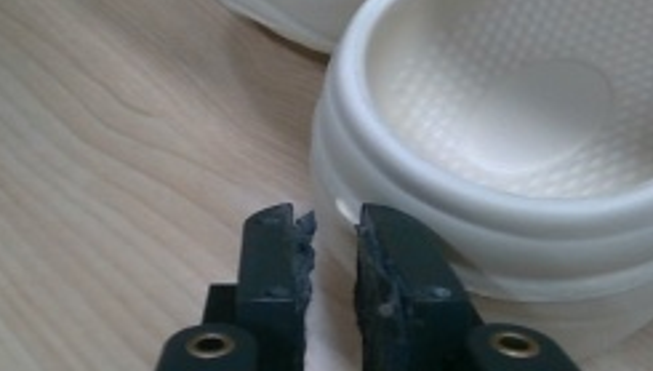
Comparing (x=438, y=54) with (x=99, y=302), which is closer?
(x=438, y=54)

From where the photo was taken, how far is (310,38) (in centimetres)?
17.3

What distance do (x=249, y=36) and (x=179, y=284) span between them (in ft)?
0.322

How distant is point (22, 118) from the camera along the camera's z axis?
0.633 ft

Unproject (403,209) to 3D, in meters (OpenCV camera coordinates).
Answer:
(0.012, 0.004, 0.095)

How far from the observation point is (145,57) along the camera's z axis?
0.207 meters

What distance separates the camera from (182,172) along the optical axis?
0.179 metres

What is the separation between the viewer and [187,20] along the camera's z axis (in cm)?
21.8

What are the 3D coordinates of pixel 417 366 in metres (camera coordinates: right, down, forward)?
(0.012, 0.024, 0.076)

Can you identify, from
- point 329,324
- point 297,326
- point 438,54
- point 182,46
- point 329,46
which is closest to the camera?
point 297,326

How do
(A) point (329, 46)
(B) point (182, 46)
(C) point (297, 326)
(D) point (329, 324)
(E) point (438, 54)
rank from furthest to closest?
(B) point (182, 46) > (A) point (329, 46) > (D) point (329, 324) > (E) point (438, 54) > (C) point (297, 326)

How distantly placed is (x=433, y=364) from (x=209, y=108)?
13.8 centimetres

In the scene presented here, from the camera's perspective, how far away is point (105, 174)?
0.179 m

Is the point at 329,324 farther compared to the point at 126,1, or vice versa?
the point at 126,1

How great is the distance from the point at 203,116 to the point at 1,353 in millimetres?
94

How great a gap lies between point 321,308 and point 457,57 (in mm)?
71

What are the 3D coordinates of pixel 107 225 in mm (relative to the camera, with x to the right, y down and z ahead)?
(-66, 12, 169)

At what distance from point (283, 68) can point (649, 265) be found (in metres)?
0.138

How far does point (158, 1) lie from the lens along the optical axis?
0.224 meters

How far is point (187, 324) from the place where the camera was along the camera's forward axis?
151mm

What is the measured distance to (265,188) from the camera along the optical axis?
0.574 ft

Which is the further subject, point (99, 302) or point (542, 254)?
point (99, 302)

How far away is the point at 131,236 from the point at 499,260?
11.3 cm
